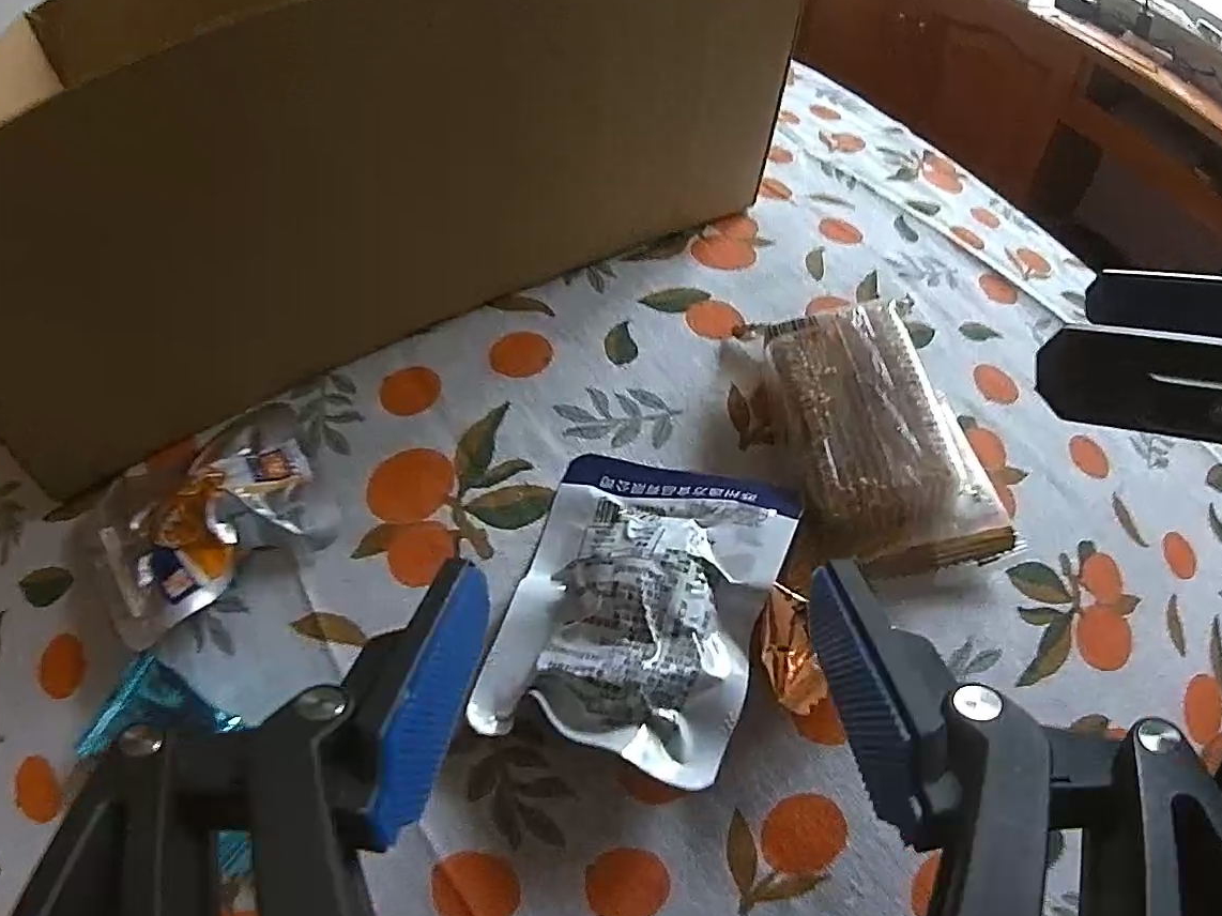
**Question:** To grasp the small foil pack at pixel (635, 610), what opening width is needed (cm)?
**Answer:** Close to 5.6 cm.

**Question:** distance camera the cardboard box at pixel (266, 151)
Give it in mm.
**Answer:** The camera is 131 mm from the cardboard box at pixel (266, 151).

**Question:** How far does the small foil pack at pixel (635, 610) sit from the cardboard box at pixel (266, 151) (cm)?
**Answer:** ~14.0 cm

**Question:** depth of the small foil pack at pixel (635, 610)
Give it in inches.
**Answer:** Around 5.5 in.

